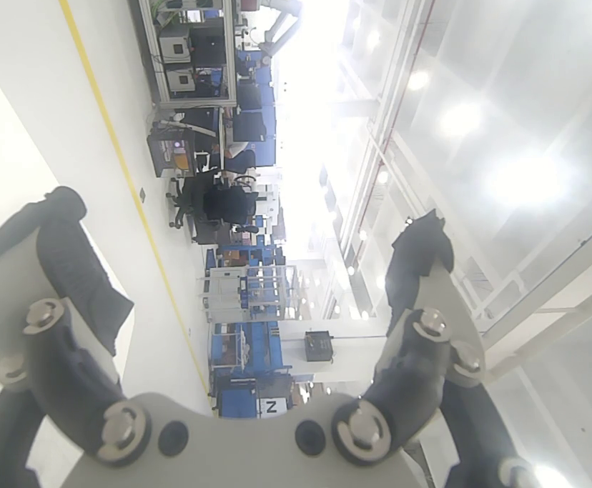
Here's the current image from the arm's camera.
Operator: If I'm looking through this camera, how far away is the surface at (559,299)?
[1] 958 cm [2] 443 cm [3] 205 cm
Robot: 2
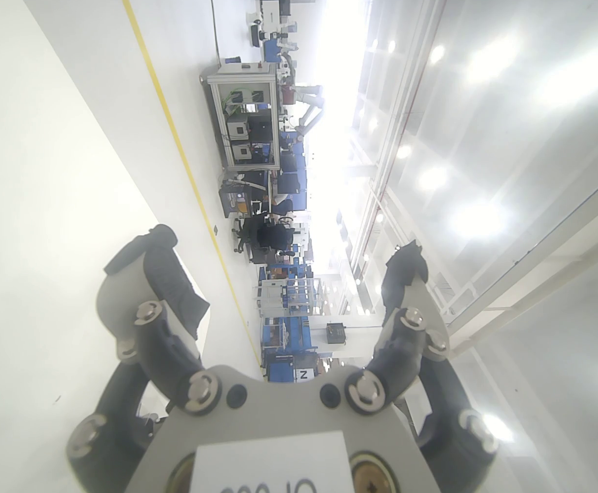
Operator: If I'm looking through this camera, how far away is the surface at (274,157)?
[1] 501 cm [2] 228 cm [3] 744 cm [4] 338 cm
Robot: 4
